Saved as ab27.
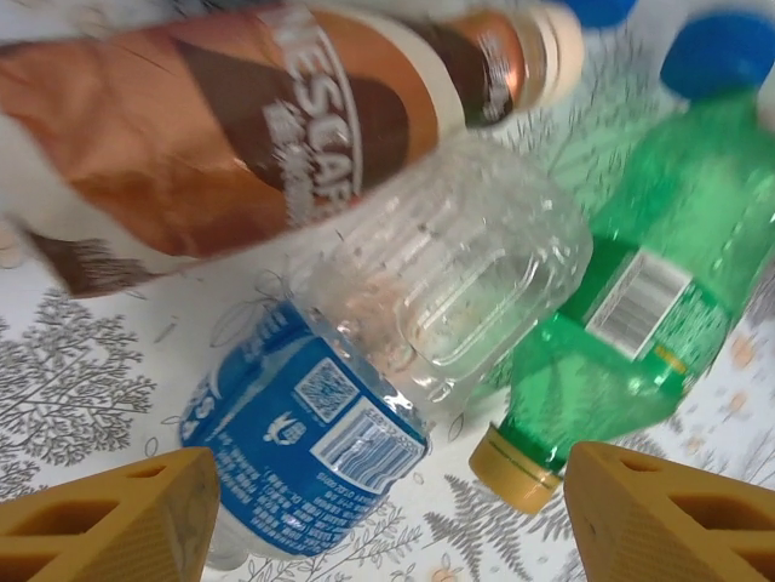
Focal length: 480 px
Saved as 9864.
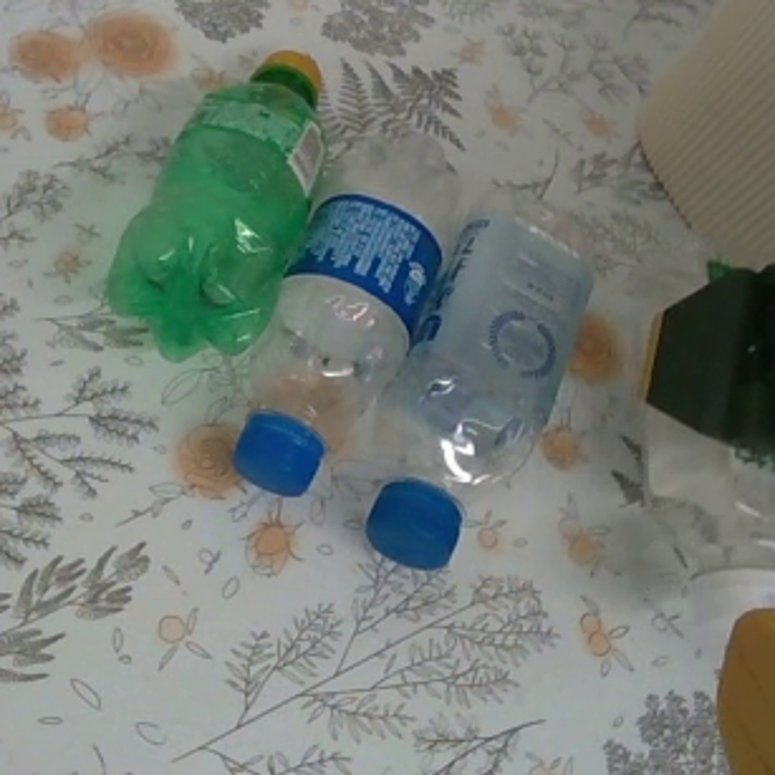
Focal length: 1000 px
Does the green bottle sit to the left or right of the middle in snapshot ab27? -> Right
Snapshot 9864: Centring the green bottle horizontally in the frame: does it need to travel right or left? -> Right
